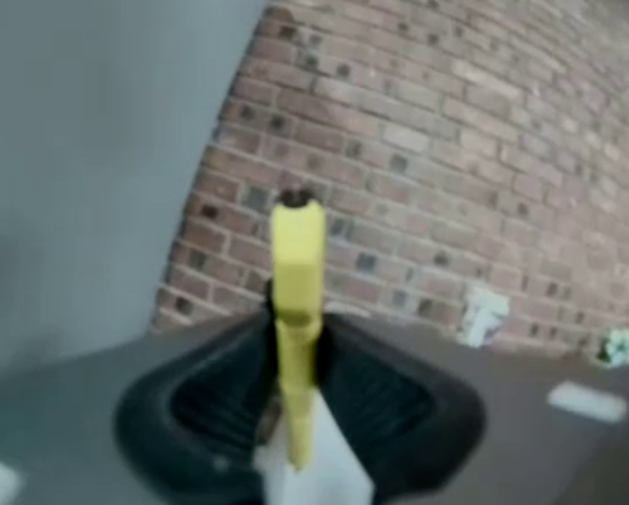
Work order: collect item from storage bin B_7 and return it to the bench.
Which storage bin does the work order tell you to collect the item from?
Bin B_7
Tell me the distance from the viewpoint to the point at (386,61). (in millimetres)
538
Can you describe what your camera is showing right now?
I see a yellow object upright between two black gripper fingers, with a grey surface, a brick wall and a few small blurry items behind it.
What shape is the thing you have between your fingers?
It is long and narrow, tapering toward the bottom.
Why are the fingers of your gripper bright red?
They aren't red; the gripper fingers are black.
